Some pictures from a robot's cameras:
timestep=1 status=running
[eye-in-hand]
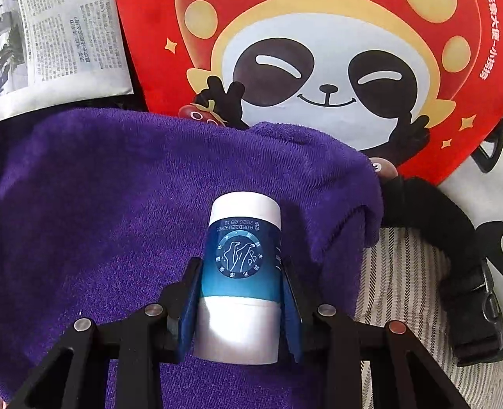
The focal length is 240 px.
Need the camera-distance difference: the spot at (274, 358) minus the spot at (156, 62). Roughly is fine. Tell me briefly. Just about -3 cm.
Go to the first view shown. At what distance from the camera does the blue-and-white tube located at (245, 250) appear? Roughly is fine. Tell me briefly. 9 cm from the camera.
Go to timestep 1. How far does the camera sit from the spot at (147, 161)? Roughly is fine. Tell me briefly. I'd say 15 cm.
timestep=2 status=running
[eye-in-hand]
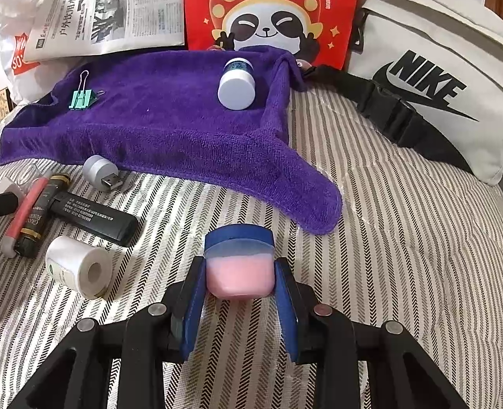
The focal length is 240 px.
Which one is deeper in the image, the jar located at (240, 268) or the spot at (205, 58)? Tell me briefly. The spot at (205, 58).
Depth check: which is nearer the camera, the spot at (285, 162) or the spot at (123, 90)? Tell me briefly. The spot at (285, 162) is closer to the camera.
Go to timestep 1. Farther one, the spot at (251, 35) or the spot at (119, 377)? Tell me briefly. That would be the spot at (251, 35).
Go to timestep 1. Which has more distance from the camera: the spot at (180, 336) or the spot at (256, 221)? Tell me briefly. It's the spot at (256, 221).
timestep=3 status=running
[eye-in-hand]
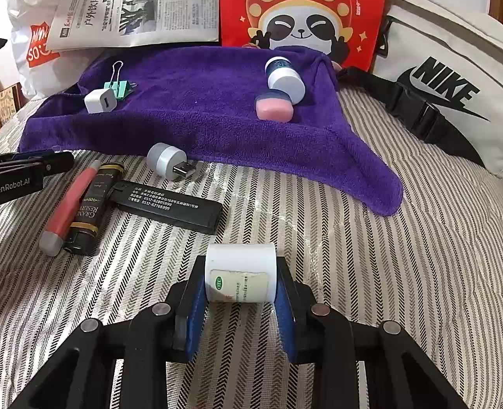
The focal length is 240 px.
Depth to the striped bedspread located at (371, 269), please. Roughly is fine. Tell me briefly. It's 13 cm away.
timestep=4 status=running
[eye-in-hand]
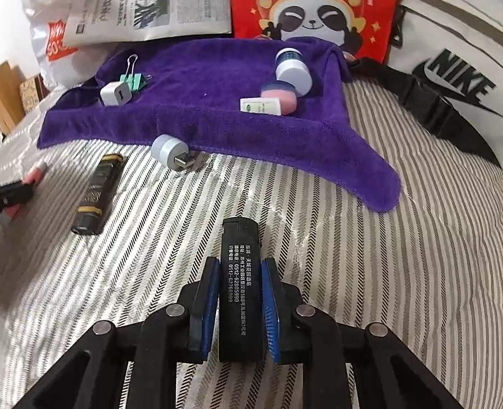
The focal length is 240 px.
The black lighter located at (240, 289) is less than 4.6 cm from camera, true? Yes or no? No.
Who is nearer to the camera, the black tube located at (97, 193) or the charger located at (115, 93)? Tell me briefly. It's the black tube.
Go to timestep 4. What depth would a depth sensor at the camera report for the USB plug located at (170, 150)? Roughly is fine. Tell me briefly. Around 16 cm.
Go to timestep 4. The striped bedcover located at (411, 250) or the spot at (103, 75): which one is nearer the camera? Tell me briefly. Pretty sure it's the striped bedcover located at (411, 250).
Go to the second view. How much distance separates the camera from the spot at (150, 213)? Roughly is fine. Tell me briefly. Roughly 15 cm from the viewpoint.
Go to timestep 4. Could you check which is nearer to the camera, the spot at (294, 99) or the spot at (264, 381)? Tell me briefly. The nearer one is the spot at (264, 381).
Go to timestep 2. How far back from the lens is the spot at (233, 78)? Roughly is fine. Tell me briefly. Approximately 20 cm.
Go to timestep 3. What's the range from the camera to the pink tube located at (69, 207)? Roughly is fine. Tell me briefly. That's 13 cm.
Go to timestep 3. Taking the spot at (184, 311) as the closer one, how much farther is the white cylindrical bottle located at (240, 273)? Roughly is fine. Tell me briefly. Looks like 3 cm.
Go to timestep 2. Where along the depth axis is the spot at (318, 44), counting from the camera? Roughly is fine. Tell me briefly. It's roughly 26 cm from the lens.
